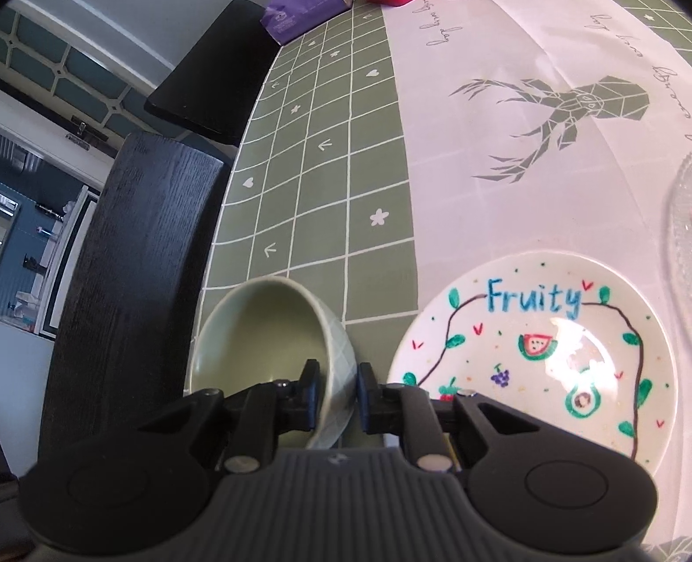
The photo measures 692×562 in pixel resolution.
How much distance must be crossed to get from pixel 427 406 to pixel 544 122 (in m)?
0.205

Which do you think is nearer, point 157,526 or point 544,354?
point 157,526

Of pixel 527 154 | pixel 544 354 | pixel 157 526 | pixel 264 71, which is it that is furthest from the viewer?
pixel 264 71

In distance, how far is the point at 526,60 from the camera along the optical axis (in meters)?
0.199

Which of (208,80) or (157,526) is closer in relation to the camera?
(157,526)

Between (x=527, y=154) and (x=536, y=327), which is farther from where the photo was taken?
(x=527, y=154)

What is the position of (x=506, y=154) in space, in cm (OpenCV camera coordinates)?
(10.4, -8.3, 18.4)

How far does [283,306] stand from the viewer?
6.50 inches

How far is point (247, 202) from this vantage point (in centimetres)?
31.6

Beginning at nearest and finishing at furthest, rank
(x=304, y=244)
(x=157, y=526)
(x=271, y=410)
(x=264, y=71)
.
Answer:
(x=157, y=526)
(x=271, y=410)
(x=304, y=244)
(x=264, y=71)

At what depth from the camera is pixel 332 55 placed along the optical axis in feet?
1.180

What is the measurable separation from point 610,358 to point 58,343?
422 millimetres

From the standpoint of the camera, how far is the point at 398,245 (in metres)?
0.203

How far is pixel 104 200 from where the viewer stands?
0.295 metres

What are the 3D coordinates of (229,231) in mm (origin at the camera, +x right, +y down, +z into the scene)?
(-116, -50, 312)

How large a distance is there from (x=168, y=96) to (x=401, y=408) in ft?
1.656

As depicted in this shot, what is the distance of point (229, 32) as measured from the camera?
46.3 centimetres

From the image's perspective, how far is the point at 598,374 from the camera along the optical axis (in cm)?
11.2

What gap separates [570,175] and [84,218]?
71.68 inches

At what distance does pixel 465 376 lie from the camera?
148mm

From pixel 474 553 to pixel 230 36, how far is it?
0.701m

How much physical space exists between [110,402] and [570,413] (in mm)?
351

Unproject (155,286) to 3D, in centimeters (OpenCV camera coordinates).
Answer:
(-20.2, 0.5, 30.6)
